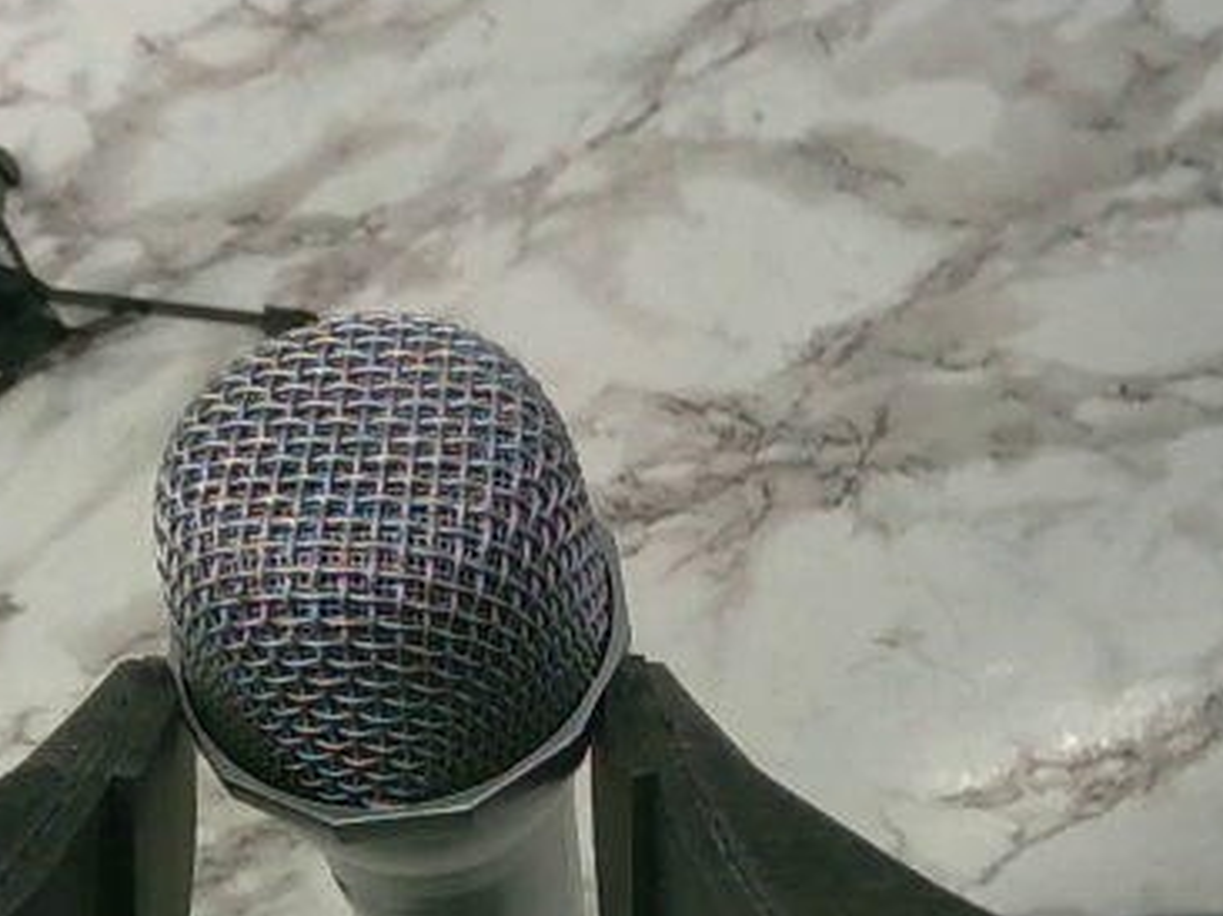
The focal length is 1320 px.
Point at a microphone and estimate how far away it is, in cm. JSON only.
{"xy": [379, 543], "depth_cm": 11.6}
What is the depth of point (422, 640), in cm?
11.8
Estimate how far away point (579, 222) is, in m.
0.481
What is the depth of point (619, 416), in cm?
45.2
